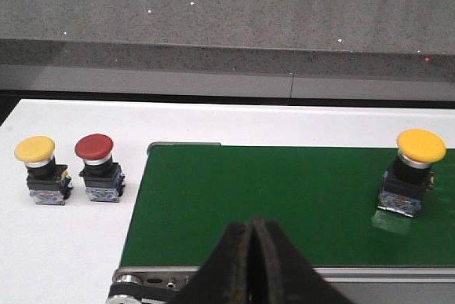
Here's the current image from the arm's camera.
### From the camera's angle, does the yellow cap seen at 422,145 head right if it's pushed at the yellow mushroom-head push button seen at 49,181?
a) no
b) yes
a

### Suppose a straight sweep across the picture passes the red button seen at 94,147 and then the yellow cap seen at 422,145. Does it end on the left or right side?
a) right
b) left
a

